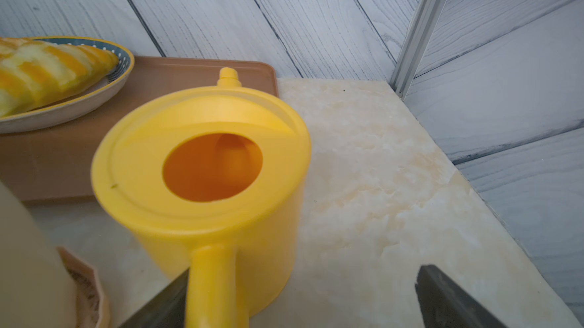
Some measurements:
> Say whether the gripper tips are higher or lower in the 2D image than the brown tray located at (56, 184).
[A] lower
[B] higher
A
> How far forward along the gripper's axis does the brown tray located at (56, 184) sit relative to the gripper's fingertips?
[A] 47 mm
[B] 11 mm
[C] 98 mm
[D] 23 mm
C
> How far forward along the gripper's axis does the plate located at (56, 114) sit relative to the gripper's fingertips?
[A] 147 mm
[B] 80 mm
A
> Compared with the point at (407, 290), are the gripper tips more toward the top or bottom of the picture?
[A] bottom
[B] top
B
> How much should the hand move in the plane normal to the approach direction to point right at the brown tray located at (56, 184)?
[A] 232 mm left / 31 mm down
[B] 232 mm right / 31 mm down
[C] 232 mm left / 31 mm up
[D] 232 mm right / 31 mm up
A
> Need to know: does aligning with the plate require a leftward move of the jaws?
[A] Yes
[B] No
A
